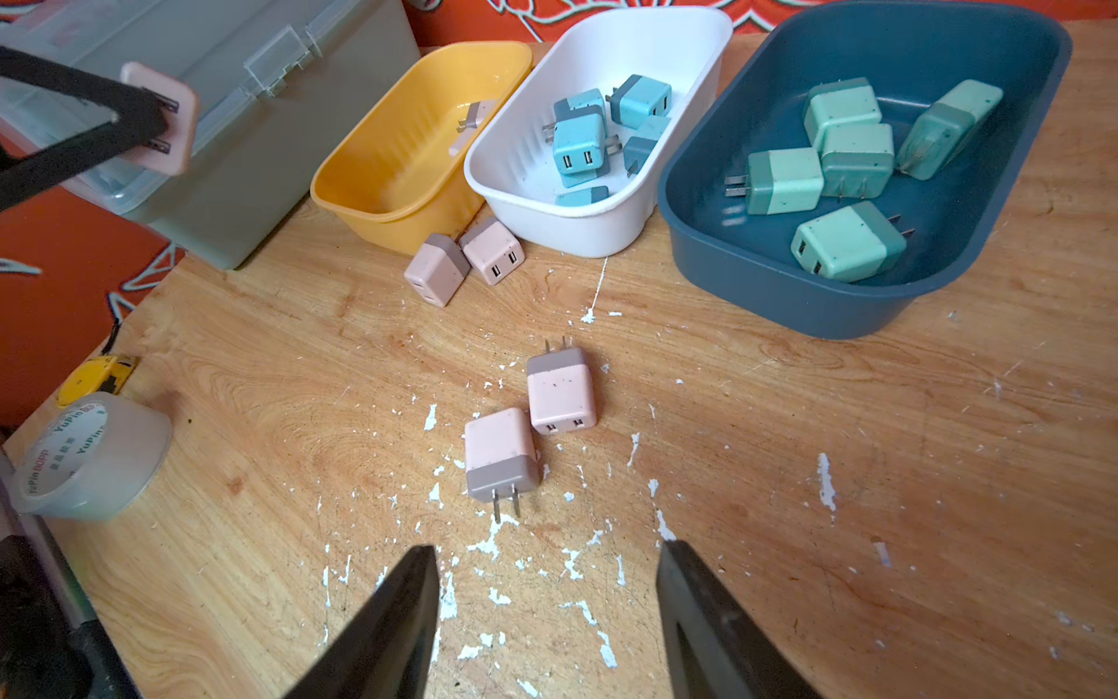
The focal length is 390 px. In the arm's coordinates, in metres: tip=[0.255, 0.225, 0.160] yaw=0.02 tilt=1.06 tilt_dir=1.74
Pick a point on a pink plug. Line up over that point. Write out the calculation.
Pink plug: at (561, 389)
Going straight down, the gripper lands at: (617, 592)
Offset right in the picture ≈ -0.024 m
Offset up in the picture ≈ 0.104 m
Picture right, in the arm's axes = (cos(yaw), sin(yaw)) = (cos(0.02), sin(0.02)) = (1.000, 0.020)
Picture up, in the arm's axes = (-sin(yaw), cos(yaw)) = (-0.020, 1.000)
Move = offset right · picture right + offset up · picture up = -0.024 · (1.000, 0.020) + 0.104 · (-0.020, 1.000) = (-0.026, 0.104) m
Goal = tip + move = (0.255, 0.225) + (-0.026, 0.104) = (0.229, 0.329) m
Length of the move = √((-0.026)² + 0.104²) = 0.107 m
Lined up already (within 0.02 m)? 0.107 ≥ 0.02, so no
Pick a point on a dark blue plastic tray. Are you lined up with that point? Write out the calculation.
Dark blue plastic tray: at (917, 47)
Going straight down, the gripper lands at: (617, 592)
Offset right in the picture ≈ 0.252 m
Offset up in the picture ≈ 0.316 m
Picture right, in the arm's axes = (cos(yaw), sin(yaw)) = (cos(0.02), sin(0.02)) = (1.000, 0.020)
Picture up, in the arm's axes = (-sin(yaw), cos(yaw)) = (-0.020, 1.000)
Move = offset right · picture right + offset up · picture up = 0.252 · (1.000, 0.020) + 0.316 · (-0.020, 1.000) = (0.246, 0.321) m
Goal = tip + move = (0.255, 0.225) + (0.246, 0.321) = (0.501, 0.546) m
Length of the move = √(0.246² + 0.321²) = 0.404 m
Lined up (within 0.02 m)? 0.404 ≥ 0.02, so no
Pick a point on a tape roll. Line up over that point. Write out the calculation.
Tape roll: at (87, 469)
Going straight down, the gripper lands at: (617, 592)
Offset right in the picture ≈ -0.411 m
Offset up in the picture ≈ 0.076 m
Picture right, in the arm's axes = (cos(yaw), sin(yaw)) = (cos(0.02), sin(0.02)) = (1.000, 0.020)
Picture up, in the arm's axes = (-sin(yaw), cos(yaw)) = (-0.020, 1.000)
Move = offset right · picture right + offset up · picture up = -0.411 · (1.000, 0.020) + 0.076 · (-0.020, 1.000) = (-0.413, 0.068) m
Goal = tip + move = (0.255, 0.225) + (-0.413, 0.068) = (-0.158, 0.293) m
Length of the move = √((-0.413)² + 0.068²) = 0.419 m
Lined up already (within 0.02 m)? 0.419 ≥ 0.02, so no
